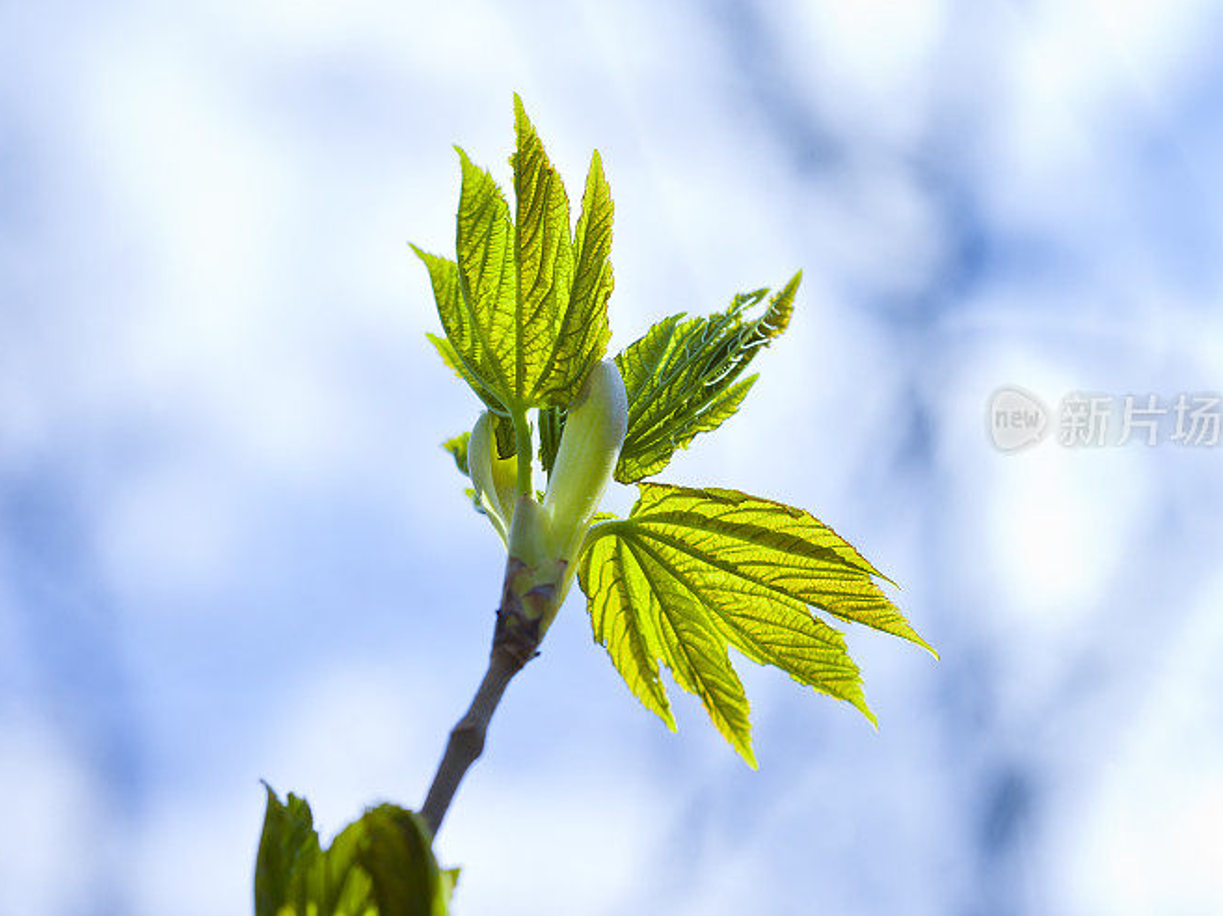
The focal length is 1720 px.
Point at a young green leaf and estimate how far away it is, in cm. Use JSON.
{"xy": [728, 598], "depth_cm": 24.1}
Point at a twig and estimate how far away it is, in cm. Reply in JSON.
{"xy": [471, 732], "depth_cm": 18.6}
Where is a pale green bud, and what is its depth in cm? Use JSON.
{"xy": [492, 475], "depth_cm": 23.0}
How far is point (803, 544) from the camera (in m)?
0.234
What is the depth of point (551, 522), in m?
0.218
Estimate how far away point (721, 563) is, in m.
0.240
